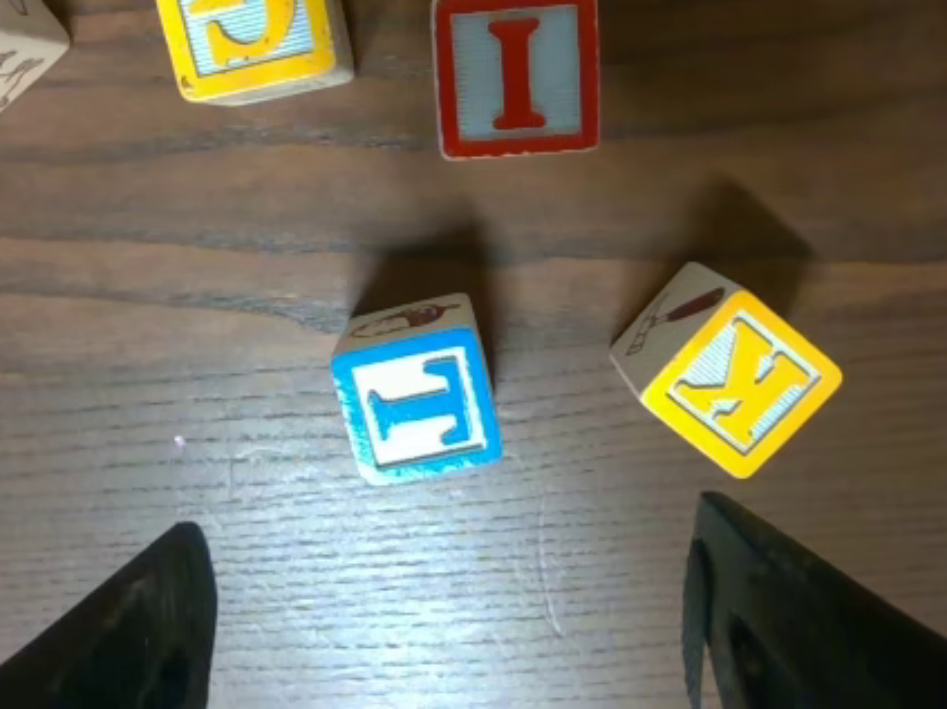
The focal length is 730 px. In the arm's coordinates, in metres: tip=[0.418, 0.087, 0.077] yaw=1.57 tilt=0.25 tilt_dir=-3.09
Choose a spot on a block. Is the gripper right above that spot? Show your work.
Block: at (722, 370)
Going straight down, the gripper lands at: (434, 425)
Offset right in the image: about 0.058 m
Offset up in the image: about 0.013 m
Image right, in the arm's axes = (cos(yaw), sin(yaw)) = (cos(1.57), sin(1.57)) = (0.001, 1.000)
Image up, in the arm's axes = (-sin(yaw), cos(yaw)) = (-1.000, 0.001)
Move = offset right * image right + offset up * image up = 0.058 * (0.001, 1.000) + 0.013 * (-1.000, 0.001) = (-0.013, 0.058) m
Target = tip + move = (0.418, 0.087) + (-0.013, 0.058) = (0.405, 0.145) m
Length of the move = sqrt((-0.013)^2 + 0.058^2) = 0.059 m
Lined up (within 0.02 m)? 0.059 >= 0.02, so no
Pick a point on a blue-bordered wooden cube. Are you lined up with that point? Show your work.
Blue-bordered wooden cube: at (408, 361)
Going straight down, the gripper lands at: (434, 425)
Offset right in the image: about -0.005 m
Offset up in the image: about 0.014 m
Image right, in the arm's axes = (cos(yaw), sin(yaw)) = (cos(1.57), sin(1.57)) = (0.001, 1.000)
Image up, in the arm's axes = (-sin(yaw), cos(yaw)) = (-1.000, 0.001)
Move = offset right * image right + offset up * image up = -0.005 * (0.001, 1.000) + 0.014 * (-1.000, 0.001) = (-0.014, -0.005) m
Target = tip + move = (0.418, 0.087) + (-0.014, -0.005) = (0.404, 0.082) m
Length of the move = sqrt((-0.014)^2 + (-0.005)^2) = 0.015 m
Lined up (within 0.02 m)? 0.015 < 0.02, so yes
